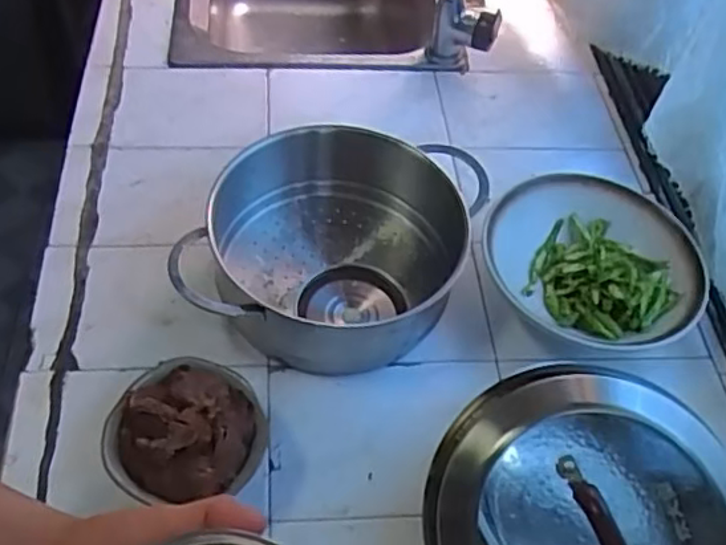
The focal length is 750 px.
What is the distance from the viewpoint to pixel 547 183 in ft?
2.669

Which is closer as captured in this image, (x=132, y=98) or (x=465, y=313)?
(x=465, y=313)

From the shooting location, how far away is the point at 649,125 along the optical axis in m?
0.834

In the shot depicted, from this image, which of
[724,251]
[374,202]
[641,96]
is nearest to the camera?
[724,251]

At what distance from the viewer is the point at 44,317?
730 millimetres

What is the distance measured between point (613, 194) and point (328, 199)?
307 millimetres

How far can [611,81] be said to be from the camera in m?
0.985

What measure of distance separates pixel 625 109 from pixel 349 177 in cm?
38.9

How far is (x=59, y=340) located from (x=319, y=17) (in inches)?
32.96

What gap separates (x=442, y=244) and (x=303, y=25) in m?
0.709

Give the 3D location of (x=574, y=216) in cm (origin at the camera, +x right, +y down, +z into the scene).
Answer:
(22.6, -6.0, 81.8)

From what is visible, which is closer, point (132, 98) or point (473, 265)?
point (473, 265)

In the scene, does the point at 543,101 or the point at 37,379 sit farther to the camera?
the point at 543,101

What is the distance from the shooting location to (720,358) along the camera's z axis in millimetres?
765

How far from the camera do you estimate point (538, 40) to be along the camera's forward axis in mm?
1075

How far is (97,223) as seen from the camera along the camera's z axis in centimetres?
81.4

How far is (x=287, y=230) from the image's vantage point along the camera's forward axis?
81.8 centimetres

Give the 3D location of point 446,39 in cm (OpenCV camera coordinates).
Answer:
(10.9, -30.4, 97.5)

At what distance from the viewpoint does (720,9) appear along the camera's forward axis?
763 mm

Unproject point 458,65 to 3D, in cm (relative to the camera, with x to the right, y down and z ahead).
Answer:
(12.6, -27.3, 99.0)

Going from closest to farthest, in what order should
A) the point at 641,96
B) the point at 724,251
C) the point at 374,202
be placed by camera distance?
1. the point at 724,251
2. the point at 374,202
3. the point at 641,96

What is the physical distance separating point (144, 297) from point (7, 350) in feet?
2.906

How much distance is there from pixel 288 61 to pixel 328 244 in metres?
0.305
